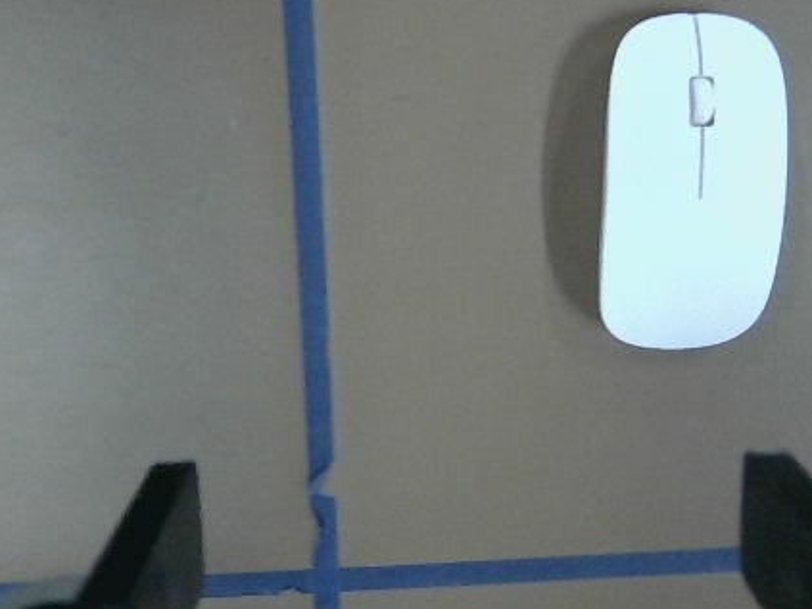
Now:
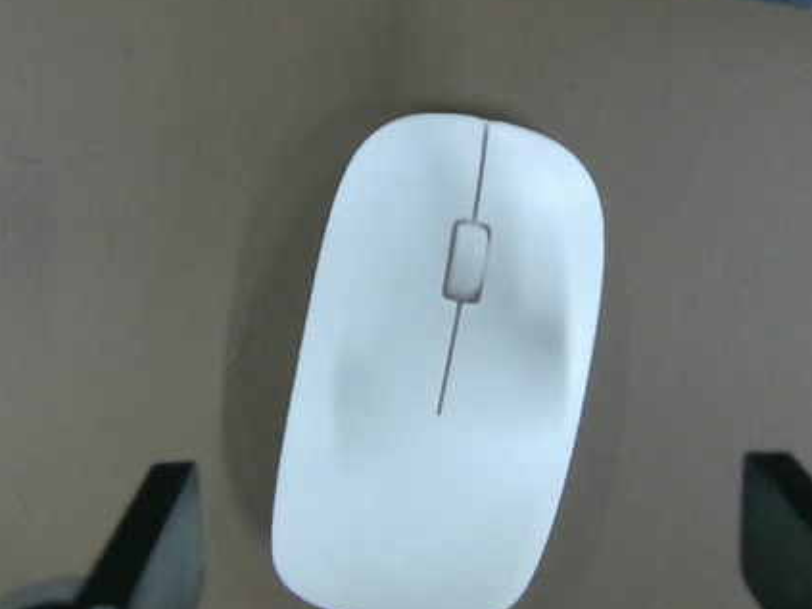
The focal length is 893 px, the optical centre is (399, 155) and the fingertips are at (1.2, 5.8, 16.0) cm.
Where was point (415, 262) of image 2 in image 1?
[669, 108]
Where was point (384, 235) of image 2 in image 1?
[647, 95]
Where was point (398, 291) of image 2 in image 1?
[662, 127]
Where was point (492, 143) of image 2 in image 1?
[701, 26]
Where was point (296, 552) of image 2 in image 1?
[620, 311]
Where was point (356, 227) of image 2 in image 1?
[628, 94]
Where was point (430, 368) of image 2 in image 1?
[690, 171]
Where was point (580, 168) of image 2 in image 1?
[759, 32]
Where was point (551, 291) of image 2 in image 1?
[757, 110]
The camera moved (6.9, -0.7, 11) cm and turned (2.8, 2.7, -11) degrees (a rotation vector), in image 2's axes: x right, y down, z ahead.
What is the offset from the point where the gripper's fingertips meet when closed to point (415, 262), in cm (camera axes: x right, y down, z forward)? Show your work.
Match in image 1: (669, 108)
Lens distortion: small
Without the rotation = (669, 108) rotated by (-2.8, -2.7, 11) degrees = (624, 199)
Disparity in x = 624 - 415 = 209 px
Pixels from centre = 624 - 399 = 225 px
Depth = (focal length * move right - pixels from centre * move ahead) / disparity = (893 * 6.9 - 225 * 11) / 209 = (6161.7 - 2475) / 209 = 3686.7 / 209 = 17.6 cm
Right of the camera = (x - centre x) * depth / focal length = (415 - 399) * 17.6 / 893 = 0.3 cm
Down from the camera = (y - centre y) * depth / focal length = (262 - 155) * 17.6 / 893 = 2.1 cm
From the fingertips = (right, down, depth) - fingertips = (0.3, 2.1, 17.6) - (1.2, 5.8, 16.0) = (-0.9, -3.7, 1.6) cm
Between the fingers? no
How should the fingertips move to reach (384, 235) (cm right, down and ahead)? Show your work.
Match in image 1: (647, 95)
Lens distortion: small
Without the rotation = (647, 95) rotated by (-2.8, -2.7, 11) degrees = (605, 183)
Disparity in x = 605 - 384 = 221 px
Pixels from centre = 605 - 399 = 206 px
Depth = (focal length * move right - pixels from centre * move ahead) / disparity = (893 * 6.9 - 206 * 11) / 221 = (6161.7 - 2266) / 221 = 3895.7 / 221 = 17.6 cm
Right of the camera = (x - centre x) * depth / focal length = (384 - 399) * 17.6 / 893 = -0.3 cm
Down from the camera = (y - centre y) * depth / focal length = (235 - 155) * 17.6 / 893 = 1.6 cm
From the fingertips = (right, down, depth) - fingertips = (-0.3, 1.6, 17.6) - (1.2, 5.8, 16.0) = (-1.5, -4.2, 1.6) cm
Between the fingers? no
